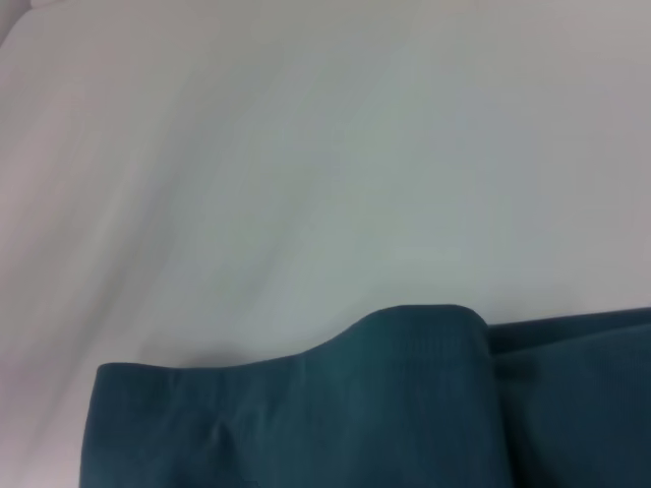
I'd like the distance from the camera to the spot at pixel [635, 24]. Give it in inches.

10.3 inches

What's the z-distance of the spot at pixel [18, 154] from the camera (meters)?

0.579 meters

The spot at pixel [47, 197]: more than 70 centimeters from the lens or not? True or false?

False

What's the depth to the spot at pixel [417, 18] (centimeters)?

34.2 centimeters

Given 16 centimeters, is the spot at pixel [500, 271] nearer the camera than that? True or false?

False

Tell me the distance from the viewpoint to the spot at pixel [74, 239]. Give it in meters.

0.450 meters

